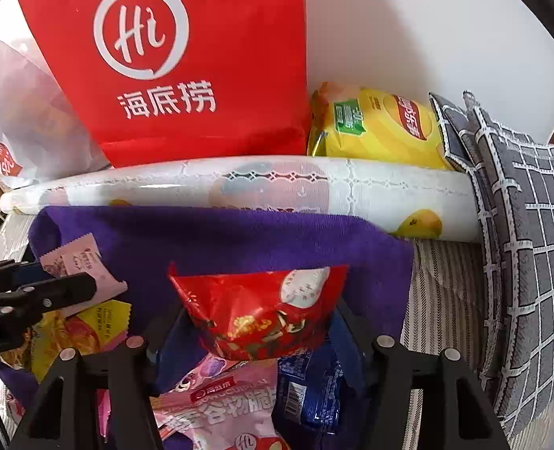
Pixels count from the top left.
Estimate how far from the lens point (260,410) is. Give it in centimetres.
Approx. 9.4 cm.

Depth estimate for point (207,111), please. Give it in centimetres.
Approx. 16.6 cm.

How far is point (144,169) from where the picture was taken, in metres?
Approx. 0.177 m.

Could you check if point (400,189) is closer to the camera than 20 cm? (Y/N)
Y.

